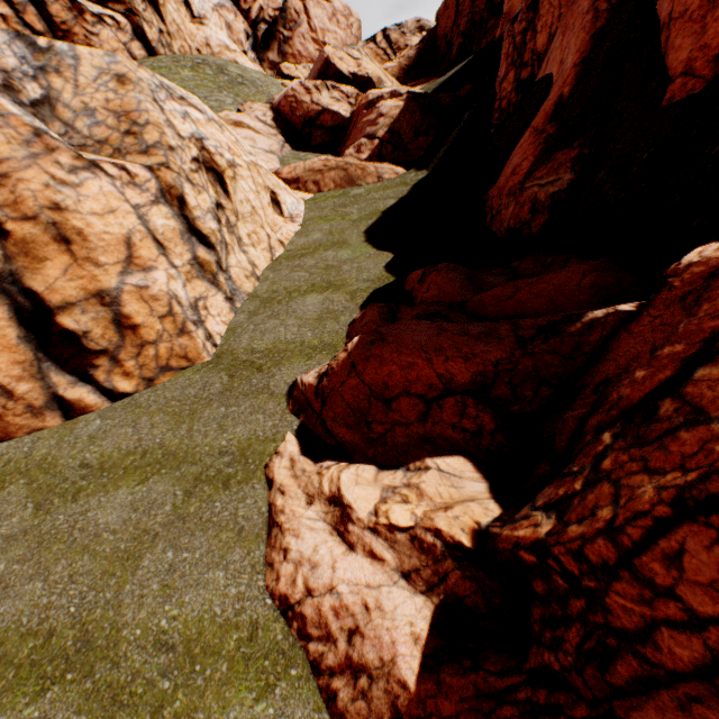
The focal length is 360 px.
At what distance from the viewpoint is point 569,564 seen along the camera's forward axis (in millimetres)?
3309

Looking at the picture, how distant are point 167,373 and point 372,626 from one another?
7511 millimetres

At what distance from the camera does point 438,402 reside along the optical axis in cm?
657

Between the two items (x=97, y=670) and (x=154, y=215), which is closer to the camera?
(x=97, y=670)

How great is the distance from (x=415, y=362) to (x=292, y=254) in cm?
892

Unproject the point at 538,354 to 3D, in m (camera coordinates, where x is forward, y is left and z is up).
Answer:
(5.92, -2.95, 0.08)

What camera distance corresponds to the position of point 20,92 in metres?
8.80

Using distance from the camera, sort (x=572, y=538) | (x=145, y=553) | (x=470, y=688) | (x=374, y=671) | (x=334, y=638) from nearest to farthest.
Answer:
(x=572, y=538)
(x=470, y=688)
(x=374, y=671)
(x=334, y=638)
(x=145, y=553)

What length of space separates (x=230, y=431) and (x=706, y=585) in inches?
283

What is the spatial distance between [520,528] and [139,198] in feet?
36.1

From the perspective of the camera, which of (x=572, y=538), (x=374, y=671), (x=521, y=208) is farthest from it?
(x=521, y=208)

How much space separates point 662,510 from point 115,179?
11.9 meters

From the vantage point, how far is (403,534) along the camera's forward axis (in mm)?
5016

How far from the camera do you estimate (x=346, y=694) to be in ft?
13.9

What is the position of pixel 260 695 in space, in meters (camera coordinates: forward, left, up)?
(4.42, 1.22, -4.13)

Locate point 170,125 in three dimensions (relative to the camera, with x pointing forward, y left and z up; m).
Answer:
(10.45, 5.50, 6.81)

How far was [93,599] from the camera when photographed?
5.43m

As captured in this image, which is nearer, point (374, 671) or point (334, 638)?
point (374, 671)

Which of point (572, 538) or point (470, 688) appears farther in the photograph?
point (470, 688)

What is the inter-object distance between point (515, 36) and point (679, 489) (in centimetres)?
1644

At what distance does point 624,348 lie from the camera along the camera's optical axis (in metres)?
4.95

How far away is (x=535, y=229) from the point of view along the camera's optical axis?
392 inches

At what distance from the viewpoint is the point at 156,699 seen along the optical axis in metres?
4.46
